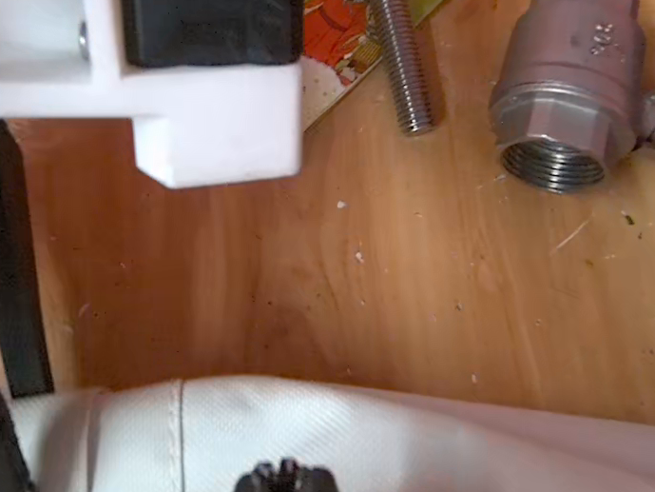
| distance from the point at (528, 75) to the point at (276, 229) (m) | 0.10 |
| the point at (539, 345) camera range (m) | 0.23 |
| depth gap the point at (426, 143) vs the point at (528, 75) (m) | 0.03 |
